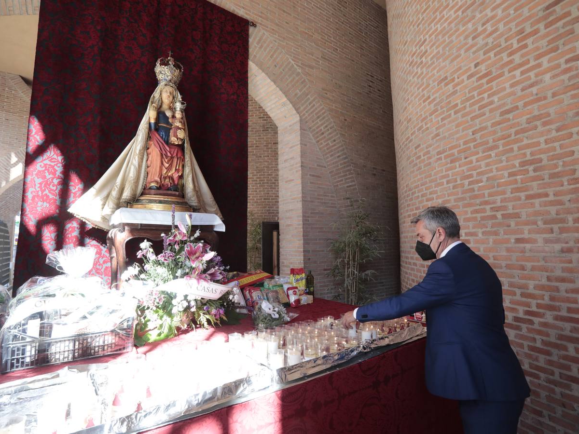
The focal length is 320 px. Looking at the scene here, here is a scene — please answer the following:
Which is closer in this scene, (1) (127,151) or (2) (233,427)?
(2) (233,427)

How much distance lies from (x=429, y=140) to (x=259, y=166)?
613 cm

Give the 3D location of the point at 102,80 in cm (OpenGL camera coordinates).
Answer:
(-228, 166, -385)

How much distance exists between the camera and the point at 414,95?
4372mm

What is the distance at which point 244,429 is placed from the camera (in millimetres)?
1200

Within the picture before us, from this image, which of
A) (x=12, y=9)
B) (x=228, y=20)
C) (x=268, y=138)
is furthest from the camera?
(x=268, y=138)

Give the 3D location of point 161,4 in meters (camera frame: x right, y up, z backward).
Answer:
(-1.78, 2.96, -4.42)

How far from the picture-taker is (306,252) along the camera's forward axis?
224 inches

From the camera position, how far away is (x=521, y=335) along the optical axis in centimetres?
280

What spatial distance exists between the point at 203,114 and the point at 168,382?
412cm

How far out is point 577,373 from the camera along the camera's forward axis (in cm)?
242

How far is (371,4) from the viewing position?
737 centimetres

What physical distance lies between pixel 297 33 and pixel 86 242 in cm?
494

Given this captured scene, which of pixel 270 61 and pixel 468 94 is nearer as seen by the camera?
pixel 468 94

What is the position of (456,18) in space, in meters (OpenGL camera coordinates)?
(1.82, 2.17, -3.49)

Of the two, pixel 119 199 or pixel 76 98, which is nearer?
pixel 119 199

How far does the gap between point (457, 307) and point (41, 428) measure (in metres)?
1.78

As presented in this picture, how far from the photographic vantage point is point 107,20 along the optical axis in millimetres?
3957

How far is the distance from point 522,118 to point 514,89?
0.29 meters

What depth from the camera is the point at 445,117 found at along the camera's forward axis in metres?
3.69

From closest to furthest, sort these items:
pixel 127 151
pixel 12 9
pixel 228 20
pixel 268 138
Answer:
pixel 127 151
pixel 12 9
pixel 228 20
pixel 268 138

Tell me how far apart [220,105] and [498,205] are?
151 inches

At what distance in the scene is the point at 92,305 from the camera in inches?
70.3
